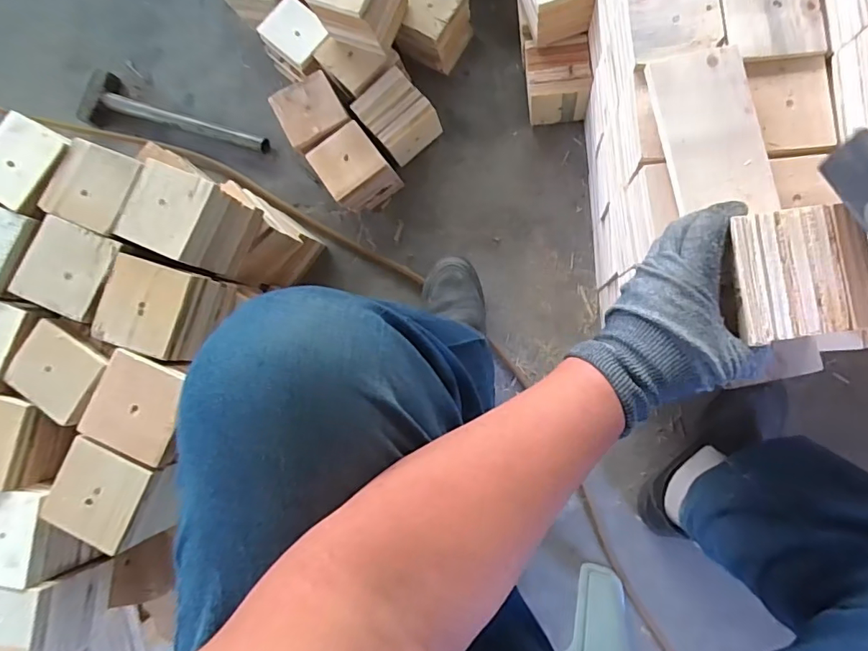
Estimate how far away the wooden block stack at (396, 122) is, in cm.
77.9
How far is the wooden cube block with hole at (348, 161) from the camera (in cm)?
77.8
